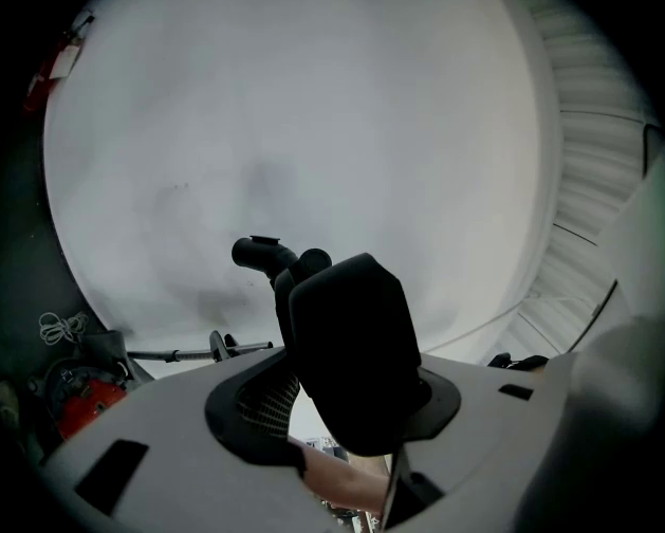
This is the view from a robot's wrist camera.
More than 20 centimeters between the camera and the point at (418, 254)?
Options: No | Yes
Yes

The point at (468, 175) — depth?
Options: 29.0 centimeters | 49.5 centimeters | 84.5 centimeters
29.0 centimeters

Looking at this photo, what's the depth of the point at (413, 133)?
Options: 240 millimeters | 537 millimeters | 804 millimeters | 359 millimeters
240 millimeters

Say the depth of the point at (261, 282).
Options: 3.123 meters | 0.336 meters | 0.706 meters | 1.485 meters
0.336 meters

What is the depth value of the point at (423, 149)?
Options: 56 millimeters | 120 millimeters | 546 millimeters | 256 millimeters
256 millimeters

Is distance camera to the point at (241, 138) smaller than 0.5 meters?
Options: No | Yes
Yes

